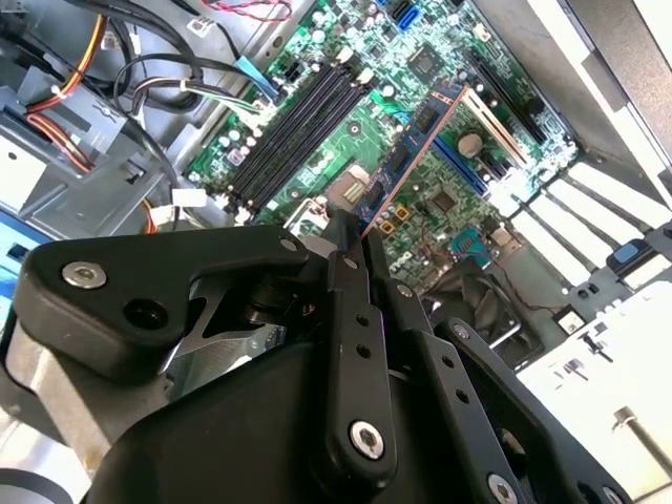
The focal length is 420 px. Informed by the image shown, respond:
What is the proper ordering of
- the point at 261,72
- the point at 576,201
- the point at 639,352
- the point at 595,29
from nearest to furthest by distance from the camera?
the point at 595,29 < the point at 261,72 < the point at 576,201 < the point at 639,352

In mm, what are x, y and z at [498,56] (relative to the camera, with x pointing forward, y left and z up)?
(315, -125, 149)

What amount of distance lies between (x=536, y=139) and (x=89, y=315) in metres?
0.365

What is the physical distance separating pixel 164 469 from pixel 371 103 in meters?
0.313

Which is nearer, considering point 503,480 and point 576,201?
point 503,480

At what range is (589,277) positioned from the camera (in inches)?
11.28

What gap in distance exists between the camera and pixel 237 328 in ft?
0.357

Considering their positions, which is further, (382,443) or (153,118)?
(153,118)

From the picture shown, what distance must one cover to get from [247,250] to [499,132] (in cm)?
29.2

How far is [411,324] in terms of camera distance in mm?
106

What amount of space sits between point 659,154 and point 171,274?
0.231 meters

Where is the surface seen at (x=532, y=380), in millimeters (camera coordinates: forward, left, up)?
(267, -128, -84)

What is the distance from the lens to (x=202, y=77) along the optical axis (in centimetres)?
30.4

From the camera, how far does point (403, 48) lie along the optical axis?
309mm

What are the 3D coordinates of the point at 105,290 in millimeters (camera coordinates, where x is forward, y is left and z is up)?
(70, 39, -7)

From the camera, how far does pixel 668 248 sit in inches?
10.09

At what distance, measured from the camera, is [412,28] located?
0.303 metres

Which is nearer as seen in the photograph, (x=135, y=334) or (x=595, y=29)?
(x=135, y=334)

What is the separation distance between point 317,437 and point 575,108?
1.076ft

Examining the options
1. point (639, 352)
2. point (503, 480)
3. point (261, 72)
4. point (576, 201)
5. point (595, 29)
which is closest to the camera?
point (503, 480)

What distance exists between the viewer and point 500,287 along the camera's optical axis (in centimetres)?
33.8

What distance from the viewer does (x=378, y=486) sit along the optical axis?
61 mm

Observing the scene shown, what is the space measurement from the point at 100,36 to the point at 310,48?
13.7cm
